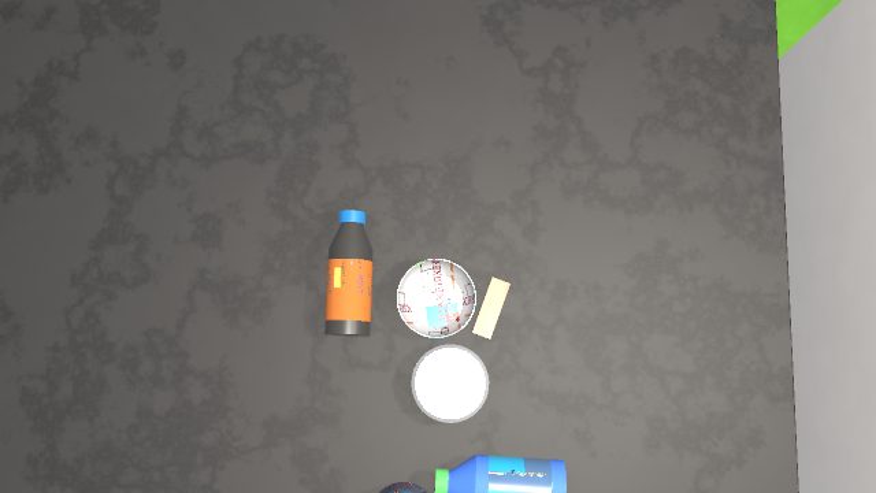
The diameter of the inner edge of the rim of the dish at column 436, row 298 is 0.085 m.
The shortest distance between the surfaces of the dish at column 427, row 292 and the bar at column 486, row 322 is 0.015 m.
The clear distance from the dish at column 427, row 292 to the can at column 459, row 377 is 0.008 m.
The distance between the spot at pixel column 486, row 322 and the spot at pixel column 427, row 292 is 0.075 m.
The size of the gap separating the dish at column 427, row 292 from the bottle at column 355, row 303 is 0.029 m.
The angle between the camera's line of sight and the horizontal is 82 deg.
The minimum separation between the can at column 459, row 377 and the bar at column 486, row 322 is 0.020 m.
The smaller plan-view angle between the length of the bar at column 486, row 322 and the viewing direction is 19 deg.
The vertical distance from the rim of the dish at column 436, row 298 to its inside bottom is 0.036 m.
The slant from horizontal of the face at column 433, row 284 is 0 deg.
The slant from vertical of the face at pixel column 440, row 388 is 90 deg.
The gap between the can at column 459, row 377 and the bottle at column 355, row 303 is 0.061 m.
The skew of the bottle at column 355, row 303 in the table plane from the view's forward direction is 0 deg.
